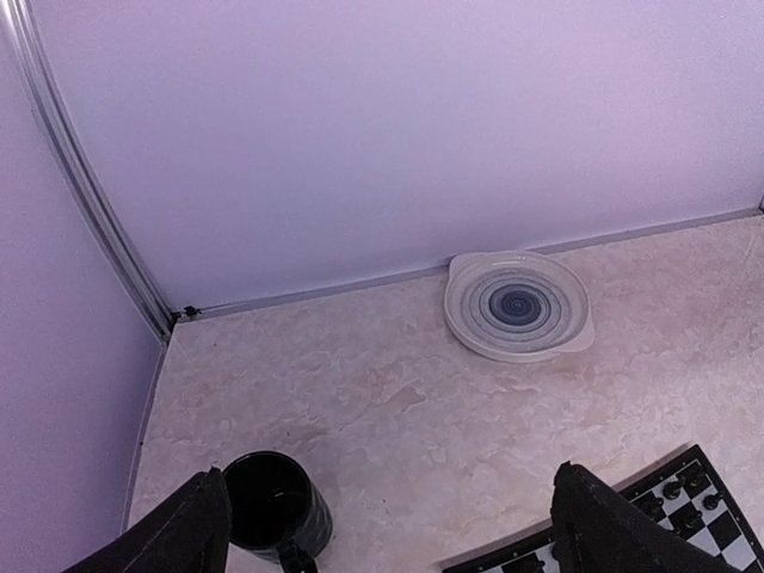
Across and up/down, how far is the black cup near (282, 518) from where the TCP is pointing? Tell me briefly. The offset is 100 millimetres to the left and 277 millimetres down.
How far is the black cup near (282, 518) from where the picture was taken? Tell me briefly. 364 millimetres or so.
